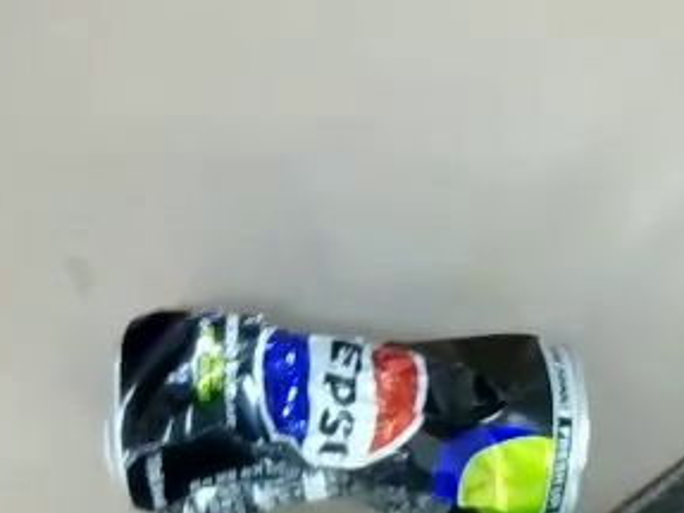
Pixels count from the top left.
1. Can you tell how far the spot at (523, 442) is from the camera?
213 millimetres.
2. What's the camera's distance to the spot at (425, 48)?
279 millimetres.
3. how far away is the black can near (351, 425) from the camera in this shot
225 millimetres.
